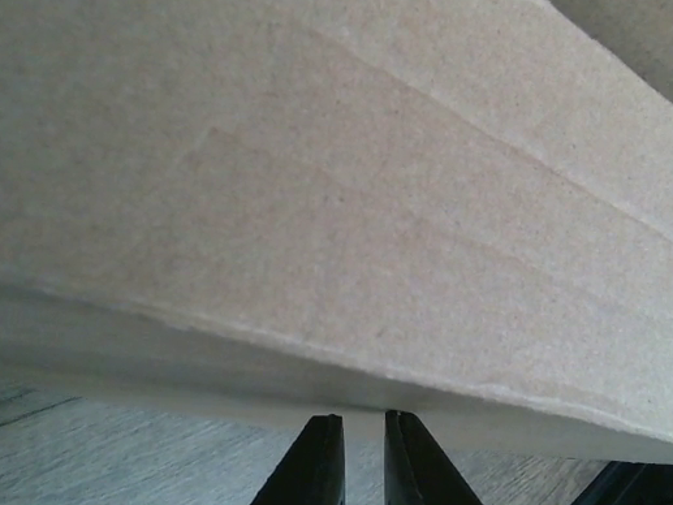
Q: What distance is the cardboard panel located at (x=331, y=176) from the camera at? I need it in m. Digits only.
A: 0.084
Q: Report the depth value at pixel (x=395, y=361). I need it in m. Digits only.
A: 0.085
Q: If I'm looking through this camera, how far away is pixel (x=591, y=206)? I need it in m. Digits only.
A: 0.112
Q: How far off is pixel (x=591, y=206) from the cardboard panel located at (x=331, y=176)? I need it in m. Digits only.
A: 0.065
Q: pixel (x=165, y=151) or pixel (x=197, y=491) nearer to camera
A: pixel (x=165, y=151)
